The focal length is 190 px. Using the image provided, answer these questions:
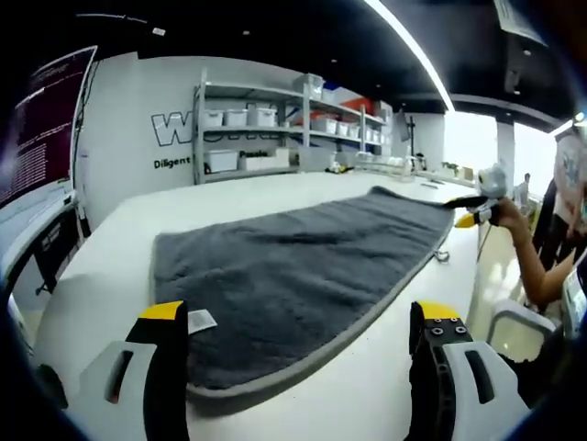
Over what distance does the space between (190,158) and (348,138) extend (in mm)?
2715

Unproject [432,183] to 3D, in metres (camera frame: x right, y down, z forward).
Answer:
(1.044, -0.287, 1.228)

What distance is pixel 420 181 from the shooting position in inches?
50.14

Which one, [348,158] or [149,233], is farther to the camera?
[348,158]

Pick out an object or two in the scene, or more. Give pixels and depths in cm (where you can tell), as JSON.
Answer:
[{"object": "small white label", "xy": [201, 321], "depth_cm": 14.2}, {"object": "white table", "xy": [110, 266]}, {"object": "grey towel", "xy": [293, 276], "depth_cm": 22.4}]

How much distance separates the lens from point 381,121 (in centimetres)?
399.2

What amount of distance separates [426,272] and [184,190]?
1033mm

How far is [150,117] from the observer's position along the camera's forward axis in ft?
5.670

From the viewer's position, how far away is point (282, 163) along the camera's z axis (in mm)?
2820

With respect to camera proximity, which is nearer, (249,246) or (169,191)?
(249,246)

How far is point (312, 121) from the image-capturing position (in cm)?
320.3

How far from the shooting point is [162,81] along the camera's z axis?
1630 mm

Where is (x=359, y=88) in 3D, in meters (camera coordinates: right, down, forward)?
(1.572, -3.320, 3.920)

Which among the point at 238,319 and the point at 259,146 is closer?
the point at 238,319

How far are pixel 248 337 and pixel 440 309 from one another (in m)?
0.140

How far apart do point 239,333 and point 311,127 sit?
3603 millimetres

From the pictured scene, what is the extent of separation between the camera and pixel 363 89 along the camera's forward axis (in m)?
3.951

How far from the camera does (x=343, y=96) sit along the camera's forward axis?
3.883 m
